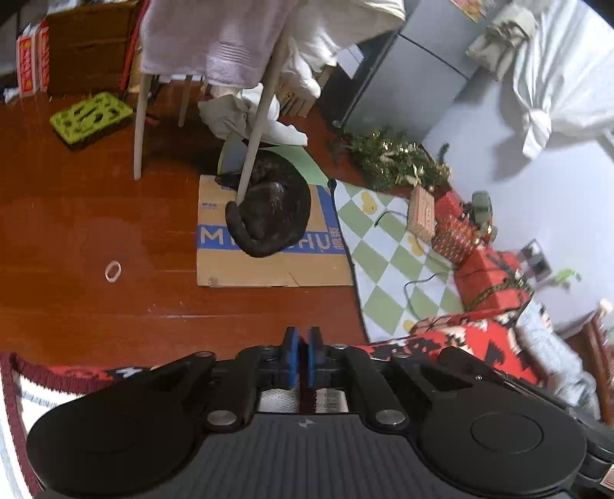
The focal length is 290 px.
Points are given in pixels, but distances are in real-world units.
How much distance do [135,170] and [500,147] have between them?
147.2 centimetres

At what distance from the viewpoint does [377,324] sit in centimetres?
79.5

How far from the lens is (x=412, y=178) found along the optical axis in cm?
122.5

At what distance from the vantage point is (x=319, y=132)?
1215mm

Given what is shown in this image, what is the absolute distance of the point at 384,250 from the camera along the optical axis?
0.958 metres

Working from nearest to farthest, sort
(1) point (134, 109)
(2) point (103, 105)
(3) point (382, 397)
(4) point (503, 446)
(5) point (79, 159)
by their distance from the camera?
(4) point (503, 446)
(3) point (382, 397)
(5) point (79, 159)
(2) point (103, 105)
(1) point (134, 109)

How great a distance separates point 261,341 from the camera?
2.127ft

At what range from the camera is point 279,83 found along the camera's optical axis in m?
0.553

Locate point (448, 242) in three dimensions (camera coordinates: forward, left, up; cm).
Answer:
(103.4, -56.1, 10.0)

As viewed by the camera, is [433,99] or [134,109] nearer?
[134,109]

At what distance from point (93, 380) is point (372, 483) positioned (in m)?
0.136

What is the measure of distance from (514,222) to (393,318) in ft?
2.535

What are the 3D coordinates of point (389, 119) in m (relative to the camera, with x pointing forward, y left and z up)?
(1.229, -0.407, 0.731)

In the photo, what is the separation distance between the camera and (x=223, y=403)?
6.5 centimetres

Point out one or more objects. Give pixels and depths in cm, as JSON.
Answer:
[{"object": "green tray", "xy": [92, 117], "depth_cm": 72.0}, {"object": "blanket", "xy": [461, 342], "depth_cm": 21.1}, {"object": "chair leg", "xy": [253, 146], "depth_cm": 66.1}, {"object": "checkered mat", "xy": [384, 250], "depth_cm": 96.0}, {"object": "black cat", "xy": [273, 207], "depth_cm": 73.6}]

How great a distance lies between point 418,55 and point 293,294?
1.142 meters

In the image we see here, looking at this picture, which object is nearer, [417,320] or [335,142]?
[417,320]

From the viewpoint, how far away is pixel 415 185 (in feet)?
3.953
